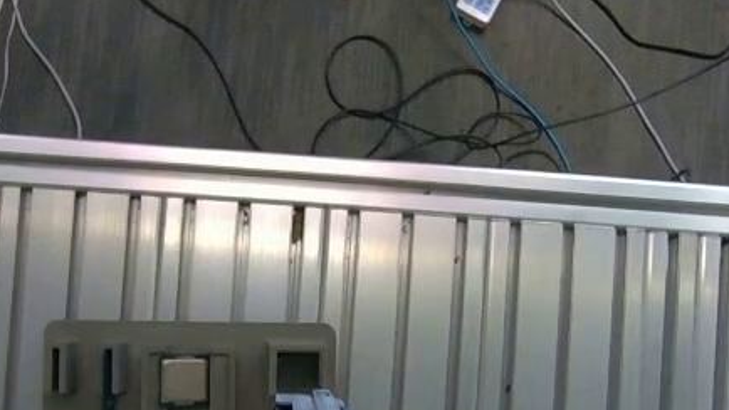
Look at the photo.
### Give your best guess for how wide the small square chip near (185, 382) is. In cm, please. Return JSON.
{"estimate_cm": 3.2}

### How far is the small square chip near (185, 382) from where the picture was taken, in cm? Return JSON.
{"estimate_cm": 46.5}

